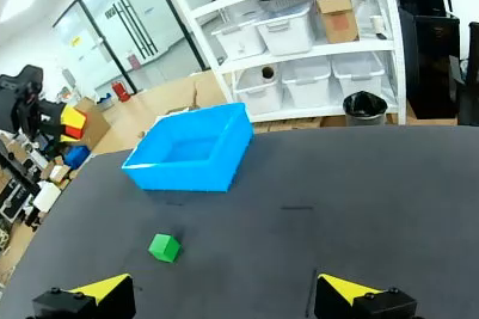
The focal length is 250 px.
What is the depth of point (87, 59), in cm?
352.3
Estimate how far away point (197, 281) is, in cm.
32.1
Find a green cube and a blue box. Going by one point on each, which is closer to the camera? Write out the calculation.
Green cube: pixel (164, 247), depth ≈ 34.7 cm
Blue box: pixel (191, 151), depth ≈ 54.5 cm
Depths: 34.7 < 54.5
Answer: green cube
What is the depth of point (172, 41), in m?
3.129
